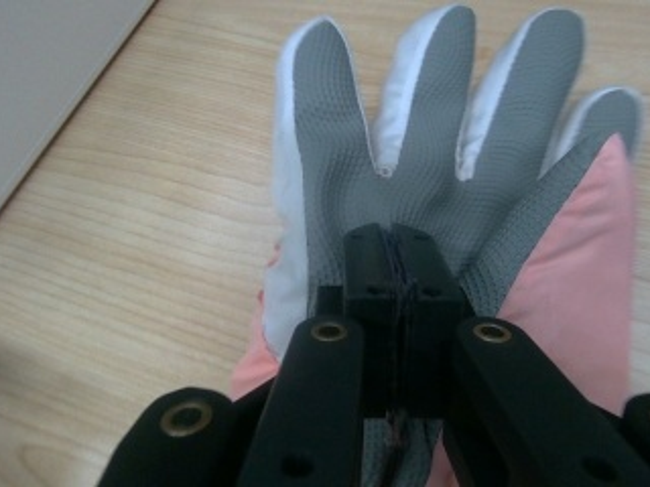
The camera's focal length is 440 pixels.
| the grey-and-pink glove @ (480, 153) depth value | 15 cm |
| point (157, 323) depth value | 18 cm |
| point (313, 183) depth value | 11 cm |
